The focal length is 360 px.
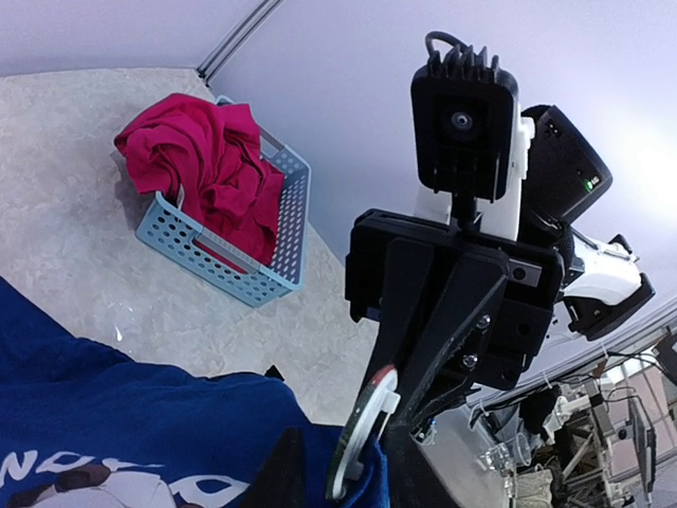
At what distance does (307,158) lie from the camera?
74.5 cm

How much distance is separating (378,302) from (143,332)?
28.4 cm

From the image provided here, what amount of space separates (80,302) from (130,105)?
13.36 inches

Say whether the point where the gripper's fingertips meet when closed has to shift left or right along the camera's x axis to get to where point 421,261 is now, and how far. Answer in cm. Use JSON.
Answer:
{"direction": "right", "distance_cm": 3.3}

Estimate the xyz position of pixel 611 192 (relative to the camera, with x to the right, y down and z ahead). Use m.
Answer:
(0.506, -0.107, 0.546)

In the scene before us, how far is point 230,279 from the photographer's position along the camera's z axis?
1.456ft

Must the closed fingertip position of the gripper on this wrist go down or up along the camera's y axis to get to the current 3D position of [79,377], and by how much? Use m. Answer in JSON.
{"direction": "down", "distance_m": 0.053}

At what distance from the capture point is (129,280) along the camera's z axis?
36.2 centimetres

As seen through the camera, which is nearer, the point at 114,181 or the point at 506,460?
the point at 114,181

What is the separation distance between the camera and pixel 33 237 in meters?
0.287

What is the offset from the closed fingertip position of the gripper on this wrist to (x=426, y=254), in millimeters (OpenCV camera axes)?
(35, -51, 52)

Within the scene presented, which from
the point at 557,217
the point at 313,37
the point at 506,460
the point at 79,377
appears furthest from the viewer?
the point at 506,460

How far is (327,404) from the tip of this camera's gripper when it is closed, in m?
0.437

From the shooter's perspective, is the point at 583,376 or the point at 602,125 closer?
the point at 602,125

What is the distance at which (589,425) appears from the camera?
10.107 ft

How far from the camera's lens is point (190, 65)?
0.671 meters

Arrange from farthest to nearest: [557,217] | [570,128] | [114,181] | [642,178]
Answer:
[642,178]
[114,181]
[557,217]
[570,128]

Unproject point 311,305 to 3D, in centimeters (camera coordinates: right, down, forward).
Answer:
(-4.2, 8.9, 59.0)

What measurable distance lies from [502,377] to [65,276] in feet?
1.253

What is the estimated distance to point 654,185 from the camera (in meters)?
0.509

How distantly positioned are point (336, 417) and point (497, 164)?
46.6 cm

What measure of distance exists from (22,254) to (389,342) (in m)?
0.360

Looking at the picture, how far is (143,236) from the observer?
1.287 feet

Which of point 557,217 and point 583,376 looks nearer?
point 557,217

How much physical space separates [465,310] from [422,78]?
7.9 cm

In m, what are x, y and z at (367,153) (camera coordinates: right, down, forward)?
(0.058, -0.186, 0.700)

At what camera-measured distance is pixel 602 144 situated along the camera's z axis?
52.9 cm
